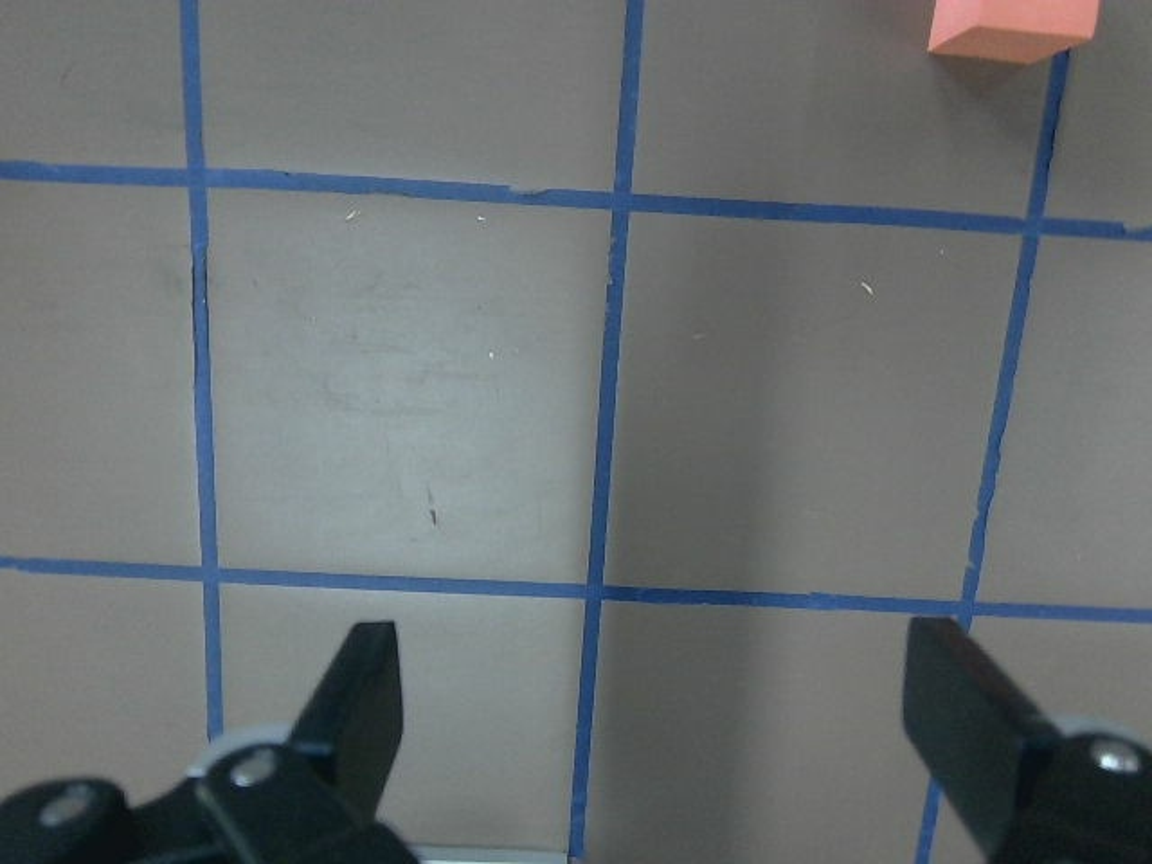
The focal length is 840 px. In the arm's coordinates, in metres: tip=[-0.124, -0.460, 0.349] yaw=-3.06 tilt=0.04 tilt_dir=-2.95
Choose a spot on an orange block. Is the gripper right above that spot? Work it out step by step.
Orange block: at (1014, 31)
Where the gripper would land: (599, 376)
Error right in the picture ≈ 0.203 m
Error up in the picture ≈ 0.176 m
Picture right, in the arm's axes = (cos(yaw), sin(yaw)) = (cos(-3.06), sin(-3.06)) = (-0.997, -0.082)
Picture up, in the arm's axes = (-sin(yaw), cos(yaw)) = (0.082, -0.997)
Move = error right × picture right + error up × picture up = 0.203 × (-0.997, -0.082) + 0.176 × (0.082, -0.997) = (-0.188, -0.192) m
New position = tip + move = (-0.124, -0.460) + (-0.188, -0.192) = (-0.312, -0.652) m
Distance to move = √((-0.188)² + (-0.192)²) = 0.269 m
Lined up (within 0.02 m)? 0.269 ≥ 0.02, so no
